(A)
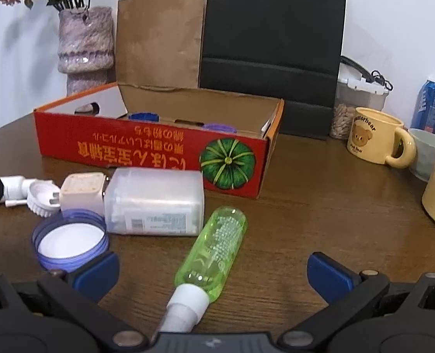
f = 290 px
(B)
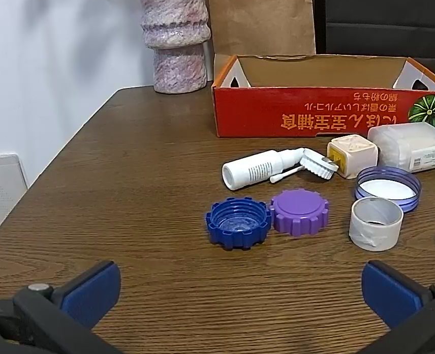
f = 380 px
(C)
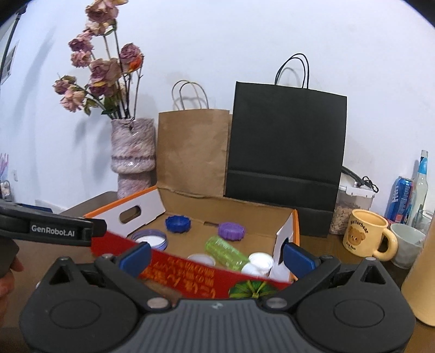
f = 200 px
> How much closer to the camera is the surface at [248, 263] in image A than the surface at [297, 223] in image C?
0.10 m
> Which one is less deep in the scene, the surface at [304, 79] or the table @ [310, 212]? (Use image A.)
The table @ [310, 212]
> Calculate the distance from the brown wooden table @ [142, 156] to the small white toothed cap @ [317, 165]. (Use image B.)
Approximately 0.23 m
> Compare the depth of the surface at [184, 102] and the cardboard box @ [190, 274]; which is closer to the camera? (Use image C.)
The cardboard box @ [190, 274]
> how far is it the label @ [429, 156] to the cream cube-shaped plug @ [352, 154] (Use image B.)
Approximately 0.10 m
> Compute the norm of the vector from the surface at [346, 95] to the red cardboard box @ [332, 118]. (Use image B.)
Approximately 0.04 m
